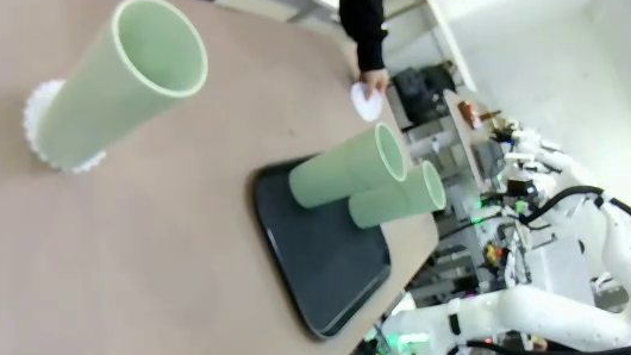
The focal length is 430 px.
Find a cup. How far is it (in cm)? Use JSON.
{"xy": [366, 162], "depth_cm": 56.5}
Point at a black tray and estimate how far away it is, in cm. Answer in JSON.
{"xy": [332, 262], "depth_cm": 69.3}
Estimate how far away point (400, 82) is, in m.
3.031
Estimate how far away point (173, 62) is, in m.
0.310
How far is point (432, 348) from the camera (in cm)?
108.8
